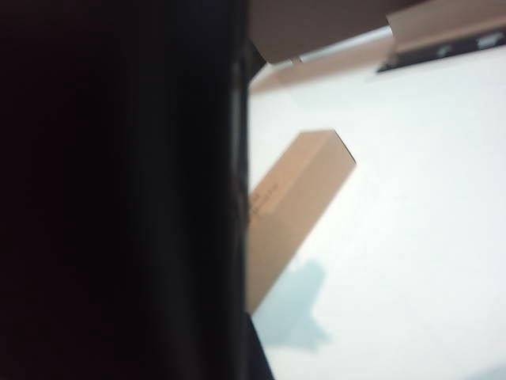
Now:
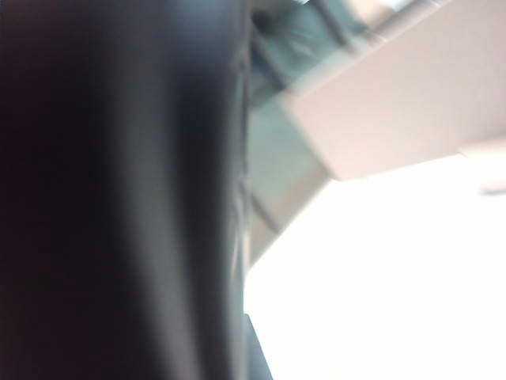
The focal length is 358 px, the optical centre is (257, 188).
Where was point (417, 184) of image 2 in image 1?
[343, 58]
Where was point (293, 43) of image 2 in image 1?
out of view
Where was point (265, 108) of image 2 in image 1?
out of view
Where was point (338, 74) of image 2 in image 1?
out of view
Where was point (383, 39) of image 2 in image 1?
out of view
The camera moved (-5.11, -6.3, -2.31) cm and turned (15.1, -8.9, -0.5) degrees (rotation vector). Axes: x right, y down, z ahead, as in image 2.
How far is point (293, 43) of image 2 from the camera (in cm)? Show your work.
Match in image 1: out of view, so can't triangulate
Depth ≈ 367.8 cm
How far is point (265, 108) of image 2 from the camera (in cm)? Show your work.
Match in image 1: out of view, so can't triangulate
Depth ≈ 343.3 cm
